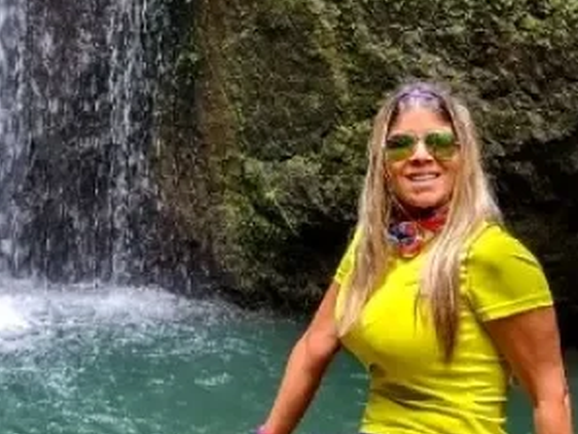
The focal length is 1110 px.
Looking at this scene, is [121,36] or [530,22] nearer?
[530,22]

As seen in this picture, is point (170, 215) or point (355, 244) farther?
point (170, 215)

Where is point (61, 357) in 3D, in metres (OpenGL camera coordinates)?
(-1.49, -0.92, -7.14)

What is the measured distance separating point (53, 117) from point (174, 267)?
177 cm

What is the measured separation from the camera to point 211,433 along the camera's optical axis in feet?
19.8

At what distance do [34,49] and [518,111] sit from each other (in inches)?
171

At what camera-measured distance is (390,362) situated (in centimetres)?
264

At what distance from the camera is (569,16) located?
24.9 ft

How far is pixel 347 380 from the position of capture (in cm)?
708

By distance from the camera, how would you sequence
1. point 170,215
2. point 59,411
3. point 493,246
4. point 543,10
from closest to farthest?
point 493,246 → point 59,411 → point 543,10 → point 170,215

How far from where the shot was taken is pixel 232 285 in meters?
8.89

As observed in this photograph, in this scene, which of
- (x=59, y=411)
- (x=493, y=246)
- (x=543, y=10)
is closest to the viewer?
(x=493, y=246)

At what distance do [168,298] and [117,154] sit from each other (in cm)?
142

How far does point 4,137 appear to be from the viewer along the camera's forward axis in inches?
382

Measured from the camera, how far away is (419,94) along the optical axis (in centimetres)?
277

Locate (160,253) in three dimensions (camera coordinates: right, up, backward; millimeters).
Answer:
(-1085, -312, -9346)

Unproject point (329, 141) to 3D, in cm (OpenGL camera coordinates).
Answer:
(29, 56, -838)

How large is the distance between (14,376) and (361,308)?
14.7ft

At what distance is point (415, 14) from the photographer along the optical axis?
7.98 meters

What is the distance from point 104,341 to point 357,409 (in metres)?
1.96

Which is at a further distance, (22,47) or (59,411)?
(22,47)

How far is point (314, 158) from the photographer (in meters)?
8.46

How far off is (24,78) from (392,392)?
7718 millimetres
